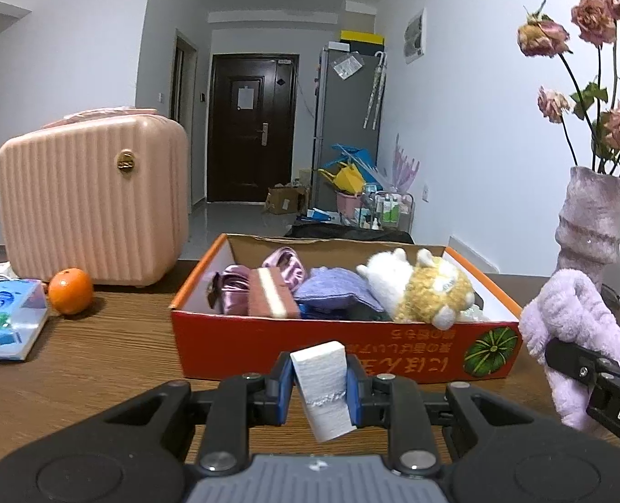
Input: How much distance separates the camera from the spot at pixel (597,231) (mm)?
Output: 414 mm.
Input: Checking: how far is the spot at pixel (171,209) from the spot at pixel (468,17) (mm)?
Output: 1569 mm.
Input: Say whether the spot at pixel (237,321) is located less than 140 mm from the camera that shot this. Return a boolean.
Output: False
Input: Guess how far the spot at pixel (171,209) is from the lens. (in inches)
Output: 17.3 in.
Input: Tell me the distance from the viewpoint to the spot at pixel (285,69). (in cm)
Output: 422.9 cm.
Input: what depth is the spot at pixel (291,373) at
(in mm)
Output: 124 mm.
